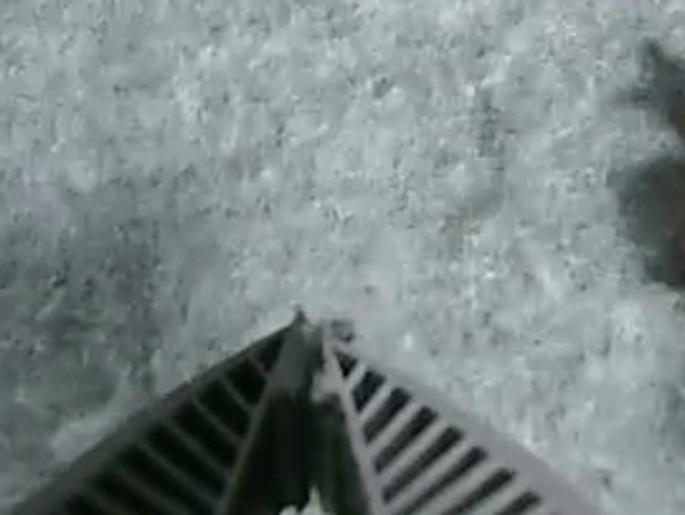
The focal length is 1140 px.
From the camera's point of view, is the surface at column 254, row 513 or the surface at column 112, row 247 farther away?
The surface at column 112, row 247.
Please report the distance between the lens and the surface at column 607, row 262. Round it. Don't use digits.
Sixteen centimetres.
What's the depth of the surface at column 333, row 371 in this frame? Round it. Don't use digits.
Twelve centimetres.
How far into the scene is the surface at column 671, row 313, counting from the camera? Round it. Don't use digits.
Sixteen centimetres.
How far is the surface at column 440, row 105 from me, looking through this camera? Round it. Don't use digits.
Seventeen centimetres.
